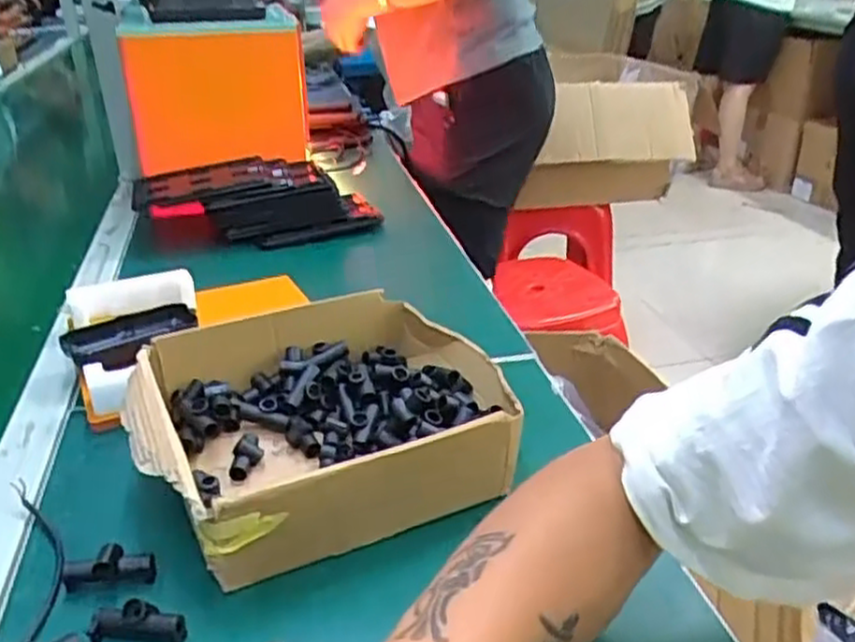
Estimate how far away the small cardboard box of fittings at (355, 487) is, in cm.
54.1
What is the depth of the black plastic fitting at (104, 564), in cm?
43.9
